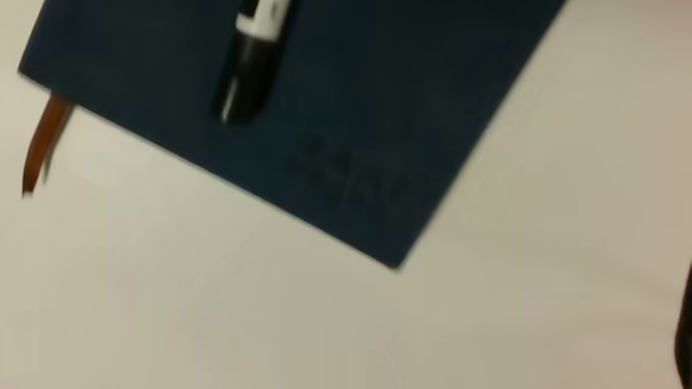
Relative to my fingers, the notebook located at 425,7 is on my right.
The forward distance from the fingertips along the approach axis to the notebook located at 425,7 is 17 centimeters.
